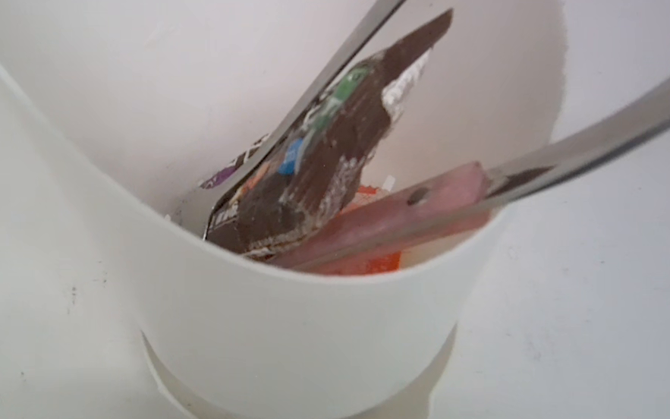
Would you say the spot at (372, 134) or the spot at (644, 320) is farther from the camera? The spot at (644, 320)
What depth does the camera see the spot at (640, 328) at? 20.6 cm
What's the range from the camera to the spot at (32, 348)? 18.3 cm
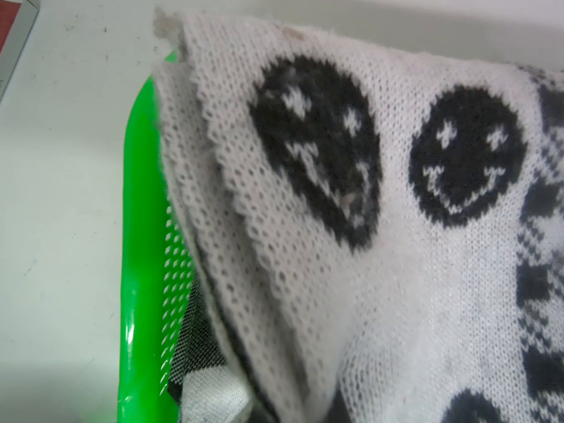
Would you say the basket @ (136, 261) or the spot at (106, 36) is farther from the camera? The spot at (106, 36)
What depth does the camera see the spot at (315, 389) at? 6.8 cm
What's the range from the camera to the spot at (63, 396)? 24.9 cm
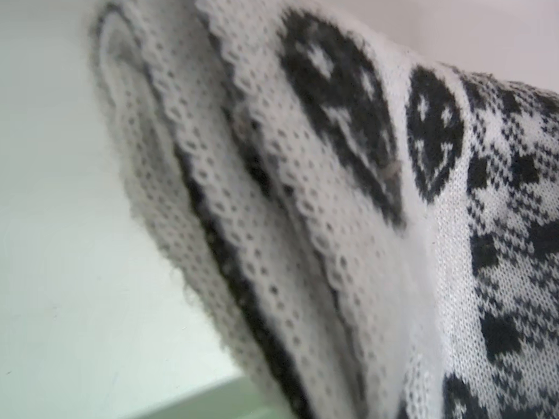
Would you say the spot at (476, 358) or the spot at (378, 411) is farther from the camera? The spot at (476, 358)
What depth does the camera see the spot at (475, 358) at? 18.5 cm
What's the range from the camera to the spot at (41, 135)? 27.5 cm
